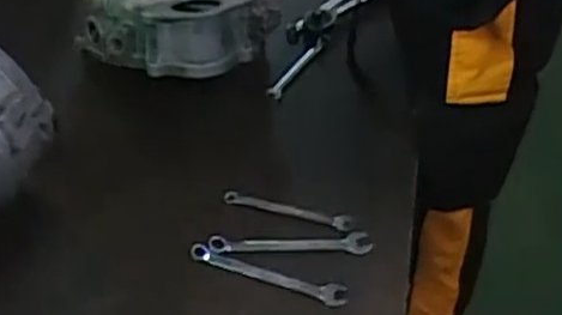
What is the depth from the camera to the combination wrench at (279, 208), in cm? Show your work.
Edge pixels: (223, 197), (353, 225)
Actual size across the view ≈ 16.8 cm
Size in pixels = √((353 − 223)² + (225 − 197)²) = 133 px
Focal length ≈ 770 px
Depth = focal length × actual size ÷ size in pixels = 770 × 16.8 ÷ 133 = 97.3 cm
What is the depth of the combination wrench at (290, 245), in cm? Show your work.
Edge pixels: (206, 243), (373, 244)
Actual size across the view ≈ 20.3 cm
Size in pixels = √((373 − 206)² + (244 − 243)²) = 167 px
Depth = focal length × actual size ÷ size in pixels = 770 × 20.3 ÷ 167 = 93.6 cm
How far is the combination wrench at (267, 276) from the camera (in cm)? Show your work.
Edge pixels: (190, 253), (347, 299)
Actual size across the view ≈ 19.3 cm
Size in pixels = √((347 − 190)² + (299 − 253)²) = 164 px
Depth = focal length × actual size ÷ size in pixels = 770 × 19.3 ÷ 164 = 90.6 cm
